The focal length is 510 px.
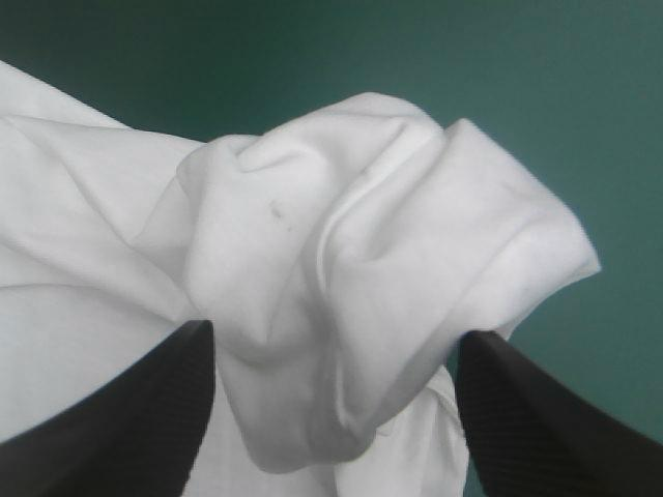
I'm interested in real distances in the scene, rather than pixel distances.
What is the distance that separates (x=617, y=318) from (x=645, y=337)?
0.53 inches

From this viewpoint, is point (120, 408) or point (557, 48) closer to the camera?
point (120, 408)

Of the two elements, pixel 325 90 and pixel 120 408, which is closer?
pixel 120 408

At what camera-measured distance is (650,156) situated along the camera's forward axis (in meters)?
0.23

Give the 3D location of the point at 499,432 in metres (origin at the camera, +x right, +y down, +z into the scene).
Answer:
(0.032, 0.039, 0.096)

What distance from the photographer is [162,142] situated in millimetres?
253

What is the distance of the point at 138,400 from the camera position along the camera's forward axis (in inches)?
3.28

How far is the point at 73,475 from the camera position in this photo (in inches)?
2.43

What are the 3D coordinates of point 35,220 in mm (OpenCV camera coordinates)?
(-142, -2, 249)

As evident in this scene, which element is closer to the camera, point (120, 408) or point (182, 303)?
point (120, 408)

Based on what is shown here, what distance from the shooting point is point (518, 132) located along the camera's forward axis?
0.24m

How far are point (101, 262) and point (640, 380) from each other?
247 mm

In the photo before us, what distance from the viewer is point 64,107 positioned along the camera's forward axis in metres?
0.26

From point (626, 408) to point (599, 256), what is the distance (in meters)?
0.07

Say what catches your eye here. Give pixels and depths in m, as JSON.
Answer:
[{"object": "T-shirt", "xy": [362, 238], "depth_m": 0.121}]

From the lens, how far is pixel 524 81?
0.788 ft

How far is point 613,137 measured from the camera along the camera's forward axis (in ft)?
0.76

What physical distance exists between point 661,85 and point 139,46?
0.823 ft
